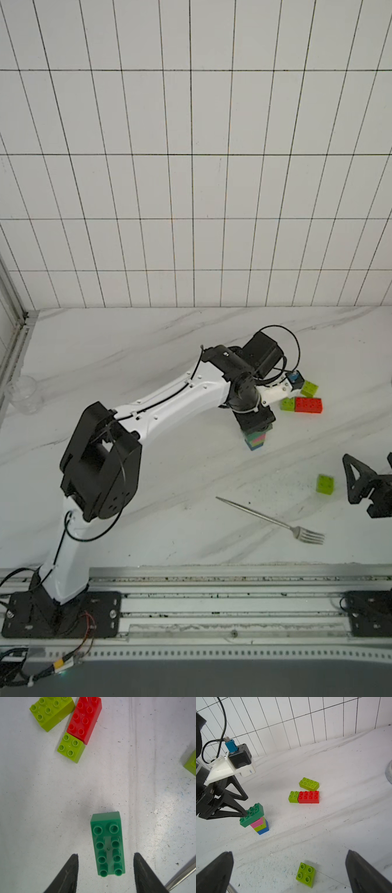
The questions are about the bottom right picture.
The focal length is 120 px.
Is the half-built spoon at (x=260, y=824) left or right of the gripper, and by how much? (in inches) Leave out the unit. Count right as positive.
-3.2
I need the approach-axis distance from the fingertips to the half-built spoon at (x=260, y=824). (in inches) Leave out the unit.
7.7
